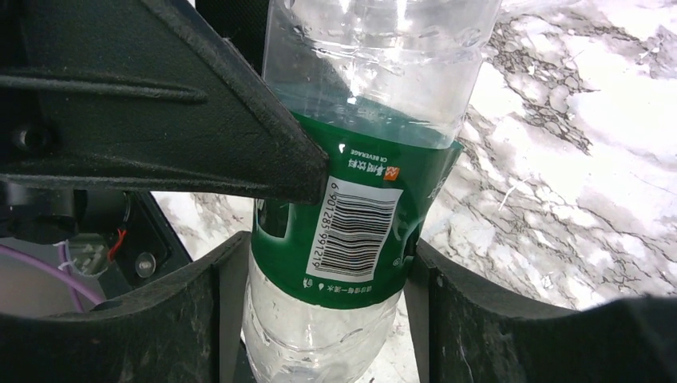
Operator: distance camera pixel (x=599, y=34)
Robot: 306 millimetres
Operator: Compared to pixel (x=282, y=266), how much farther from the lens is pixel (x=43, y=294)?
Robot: 366 millimetres
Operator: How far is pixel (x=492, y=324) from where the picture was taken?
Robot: 60 millimetres
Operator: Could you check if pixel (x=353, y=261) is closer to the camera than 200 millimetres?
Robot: Yes
